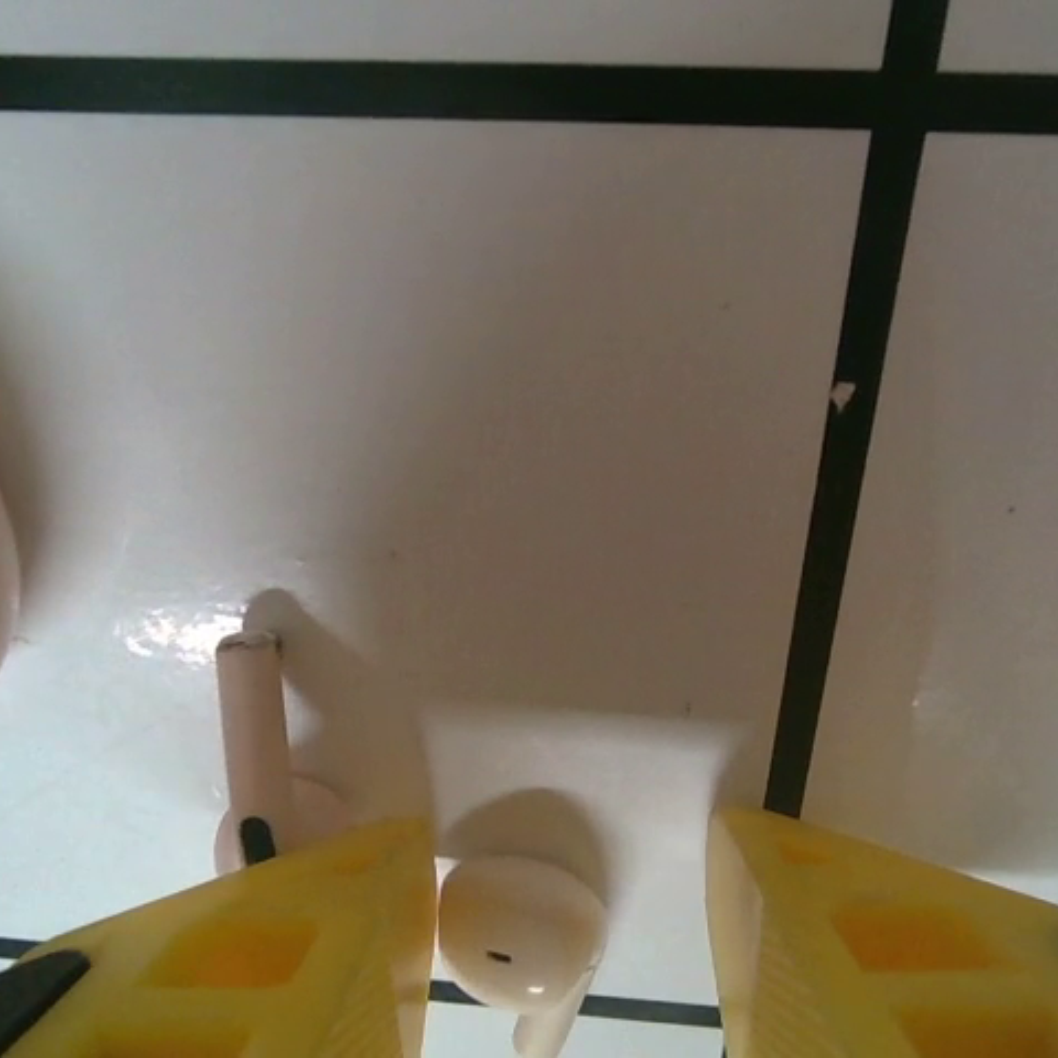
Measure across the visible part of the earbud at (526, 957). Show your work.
Actual size: about 1.8 cm
Edges: (440, 925), (590, 981)
Apparent size = sqrt((590 - 440)^2 + (981 - 925)^2) = 160 px
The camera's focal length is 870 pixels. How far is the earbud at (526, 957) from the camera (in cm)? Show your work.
Depth = focal length * actual size / apparent size = 870 * 1.8 / 160 = 9.8 cm
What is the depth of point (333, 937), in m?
0.066
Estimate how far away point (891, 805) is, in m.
0.090
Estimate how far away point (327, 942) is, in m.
0.065
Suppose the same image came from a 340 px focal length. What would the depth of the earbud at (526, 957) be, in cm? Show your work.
Depth = focal length * actual size / apparent size = 340 * 1.8 / 160 = 3.8 cm
